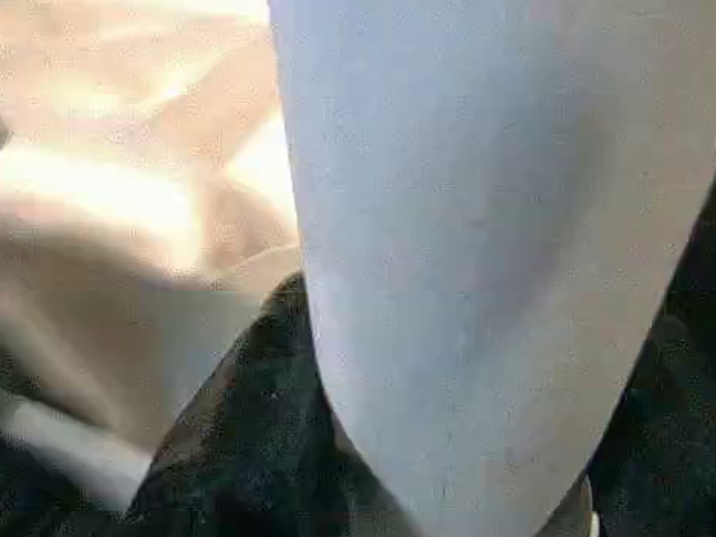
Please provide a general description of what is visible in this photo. A smooth, pale object with a rounded, tapering lower end fills much of the view at close range. Dark material appears around its lower part, and a brightly lit, beige, creased surface is visible on the left. The image is blurry, so the exact identity of these things is unclear.
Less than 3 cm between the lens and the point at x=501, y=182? no
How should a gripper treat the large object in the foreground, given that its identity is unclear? Approach slowly and grip gently.
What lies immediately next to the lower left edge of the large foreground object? A dark, fabric-like material lies next to its lower left edge.
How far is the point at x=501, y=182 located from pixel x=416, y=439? Roughly 3.2 cm in a straight line.
